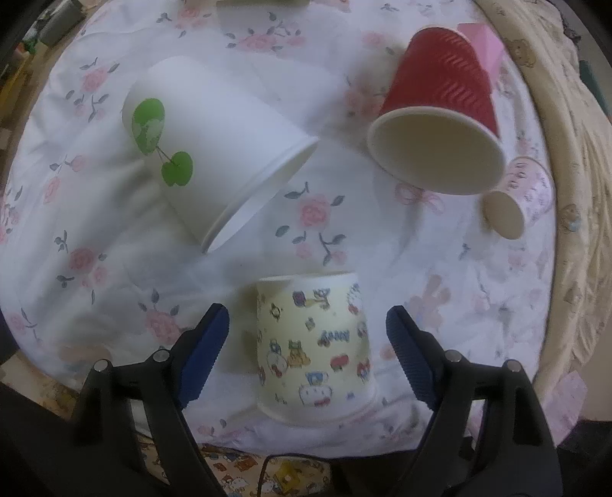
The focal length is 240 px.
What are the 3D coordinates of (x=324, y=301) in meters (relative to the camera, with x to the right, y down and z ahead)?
(0.007, 0.023, 0.096)

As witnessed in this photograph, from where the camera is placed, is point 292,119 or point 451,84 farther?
point 292,119

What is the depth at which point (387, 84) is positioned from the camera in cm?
14.5

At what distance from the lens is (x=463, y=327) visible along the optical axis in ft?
0.61

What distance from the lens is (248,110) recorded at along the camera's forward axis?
72mm

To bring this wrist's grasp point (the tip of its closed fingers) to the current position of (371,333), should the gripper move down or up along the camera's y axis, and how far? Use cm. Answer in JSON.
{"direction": "down", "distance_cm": 3.0}

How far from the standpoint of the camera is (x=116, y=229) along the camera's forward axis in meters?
0.11

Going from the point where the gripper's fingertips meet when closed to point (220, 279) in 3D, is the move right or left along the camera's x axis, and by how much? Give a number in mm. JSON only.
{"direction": "left", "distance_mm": 51}

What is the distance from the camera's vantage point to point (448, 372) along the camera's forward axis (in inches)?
2.43

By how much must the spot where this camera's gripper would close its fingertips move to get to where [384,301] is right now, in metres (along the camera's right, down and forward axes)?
(0.057, 0.006, 0.031)

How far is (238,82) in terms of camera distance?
4.70 inches

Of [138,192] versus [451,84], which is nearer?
[451,84]

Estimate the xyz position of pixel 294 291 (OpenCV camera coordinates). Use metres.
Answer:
(-0.005, 0.019, 0.097)

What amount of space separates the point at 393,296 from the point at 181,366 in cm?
14.5

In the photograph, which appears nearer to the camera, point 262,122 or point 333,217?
point 262,122

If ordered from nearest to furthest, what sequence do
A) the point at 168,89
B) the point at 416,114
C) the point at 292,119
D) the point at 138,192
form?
the point at 168,89 → the point at 416,114 → the point at 138,192 → the point at 292,119

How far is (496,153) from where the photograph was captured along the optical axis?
0.08 meters

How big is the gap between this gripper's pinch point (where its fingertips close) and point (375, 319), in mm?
61

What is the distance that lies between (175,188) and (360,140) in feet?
0.40

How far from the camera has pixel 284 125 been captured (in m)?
0.08

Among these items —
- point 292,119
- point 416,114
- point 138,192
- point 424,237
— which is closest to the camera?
point 416,114

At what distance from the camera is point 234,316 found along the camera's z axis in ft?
0.44

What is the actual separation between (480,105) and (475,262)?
0.15 m

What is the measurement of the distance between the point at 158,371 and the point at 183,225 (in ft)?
0.28

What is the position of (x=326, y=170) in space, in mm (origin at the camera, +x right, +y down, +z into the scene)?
(12, -48, 144)

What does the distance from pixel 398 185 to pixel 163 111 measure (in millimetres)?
152

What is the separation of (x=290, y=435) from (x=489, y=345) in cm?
24.8
